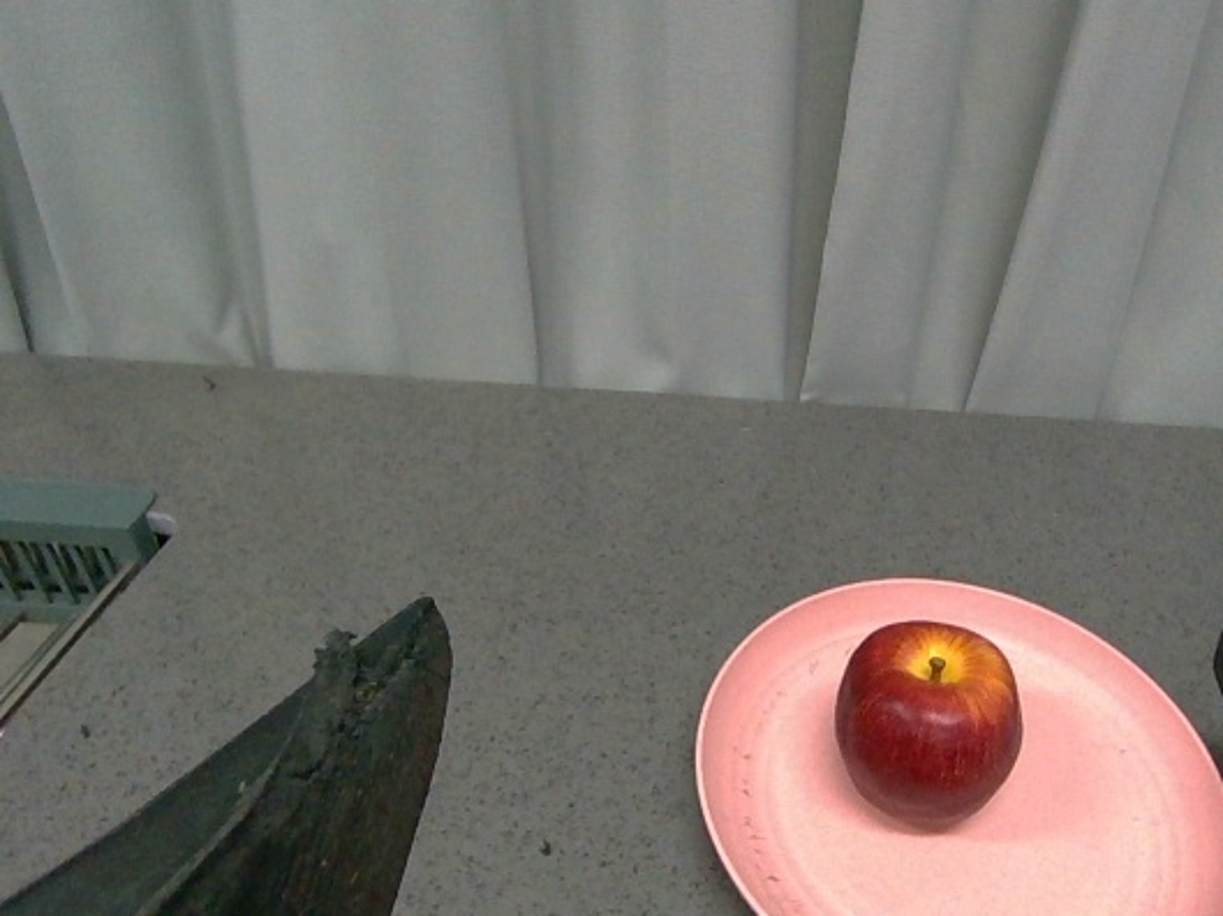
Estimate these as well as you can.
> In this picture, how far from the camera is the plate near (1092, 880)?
37.9 cm
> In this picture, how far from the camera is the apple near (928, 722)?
35.7 cm
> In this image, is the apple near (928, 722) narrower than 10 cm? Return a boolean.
true
